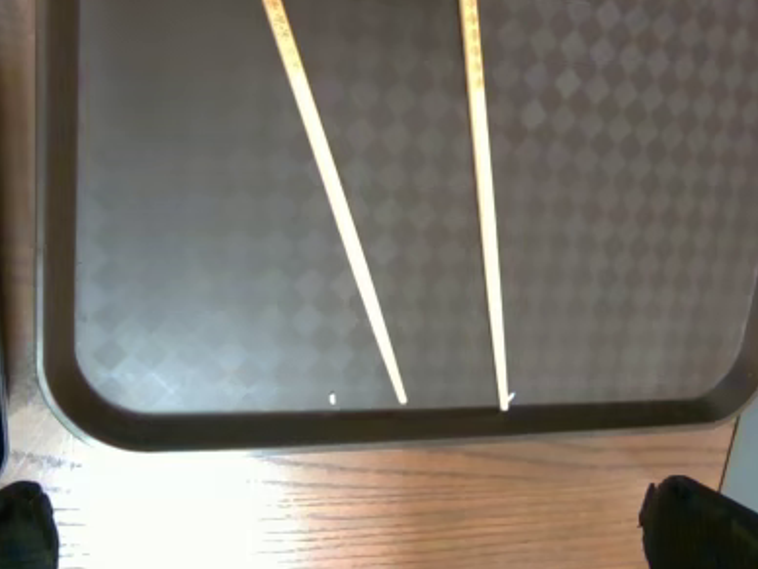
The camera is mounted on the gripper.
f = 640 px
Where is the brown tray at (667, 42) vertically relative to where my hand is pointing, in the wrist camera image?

Up by 1.7 inches

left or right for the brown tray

Right

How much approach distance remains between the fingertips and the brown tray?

11.0 inches

